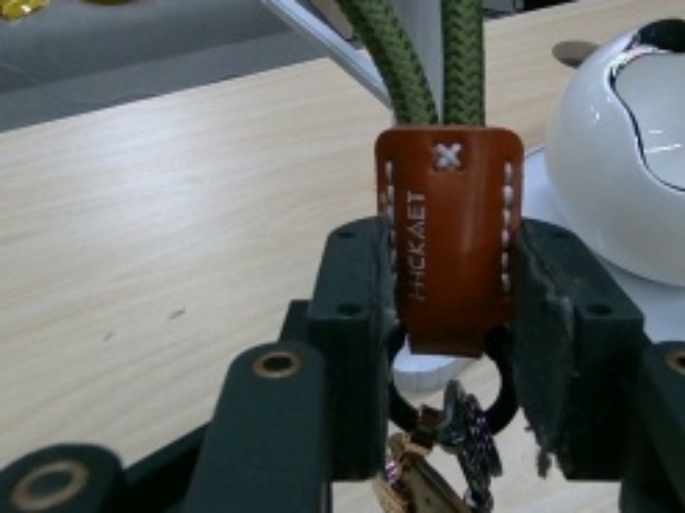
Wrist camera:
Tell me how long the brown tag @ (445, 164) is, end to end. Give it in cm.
I make the brown tag @ (445, 164) about 4.0cm.
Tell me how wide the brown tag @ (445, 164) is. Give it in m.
Best guess: 0.021m.
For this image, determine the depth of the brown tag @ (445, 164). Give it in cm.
It's 9.7cm away.
